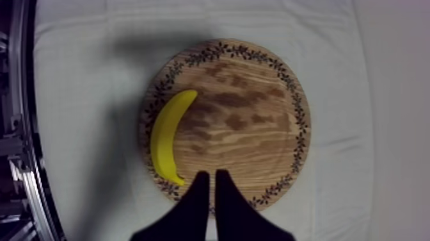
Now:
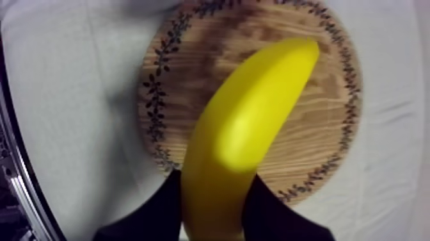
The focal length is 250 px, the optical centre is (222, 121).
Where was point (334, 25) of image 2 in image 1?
[288, 76]
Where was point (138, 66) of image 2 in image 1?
[142, 97]
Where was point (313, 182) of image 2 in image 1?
[269, 197]
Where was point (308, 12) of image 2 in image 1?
[269, 66]
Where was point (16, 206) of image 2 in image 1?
[21, 201]
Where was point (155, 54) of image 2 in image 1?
[155, 89]
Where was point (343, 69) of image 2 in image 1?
[294, 109]
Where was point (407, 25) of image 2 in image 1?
[355, 74]
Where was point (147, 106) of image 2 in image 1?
[146, 127]
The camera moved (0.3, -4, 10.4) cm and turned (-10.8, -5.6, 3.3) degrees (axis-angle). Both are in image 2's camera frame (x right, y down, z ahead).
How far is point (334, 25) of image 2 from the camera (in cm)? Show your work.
In image 1: (288, 76)
Lens distortion: too large to triangulate
Depth by eye ≈ 29.8 cm
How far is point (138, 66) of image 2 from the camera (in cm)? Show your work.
In image 1: (142, 97)
Lens distortion: too large to triangulate
Depth by eye ≈ 26.5 cm
